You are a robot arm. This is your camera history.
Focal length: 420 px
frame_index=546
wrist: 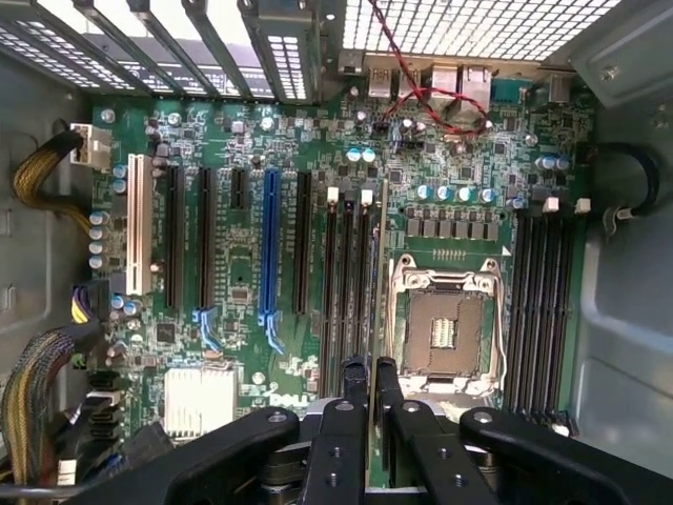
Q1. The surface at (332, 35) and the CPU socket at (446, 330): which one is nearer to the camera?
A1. The surface at (332, 35)

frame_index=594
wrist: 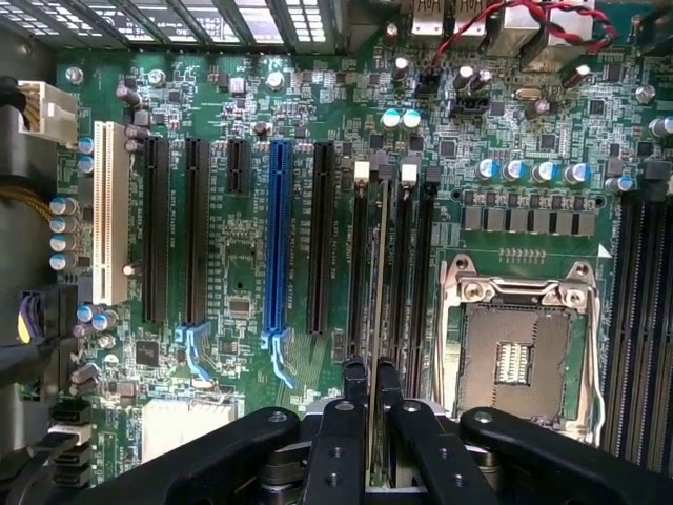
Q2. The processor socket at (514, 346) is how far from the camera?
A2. 19.6 cm

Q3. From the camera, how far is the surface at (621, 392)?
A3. 19.5 cm

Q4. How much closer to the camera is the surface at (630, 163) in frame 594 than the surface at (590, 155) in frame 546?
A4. 7.1 cm

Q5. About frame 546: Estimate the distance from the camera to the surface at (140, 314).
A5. 26.9 cm

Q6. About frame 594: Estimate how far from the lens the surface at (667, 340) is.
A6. 19.1 cm

